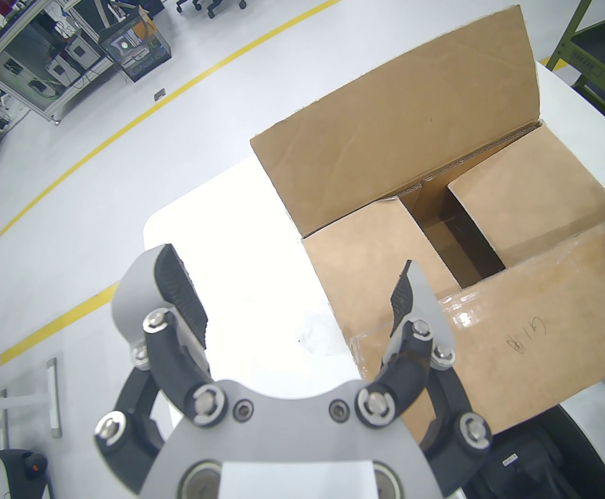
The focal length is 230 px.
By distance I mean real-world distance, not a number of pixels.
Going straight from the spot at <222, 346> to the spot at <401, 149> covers 39.5 centimetres.
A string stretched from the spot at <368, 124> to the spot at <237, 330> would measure 35.8 centimetres.
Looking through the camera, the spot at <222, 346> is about 38.8 centimetres away.
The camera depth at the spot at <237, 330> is 38.8 centimetres.
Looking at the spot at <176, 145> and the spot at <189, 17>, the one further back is the spot at <189, 17>.
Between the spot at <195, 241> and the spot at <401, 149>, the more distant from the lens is the spot at <195, 241>.
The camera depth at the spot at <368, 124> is 23.4 centimetres.
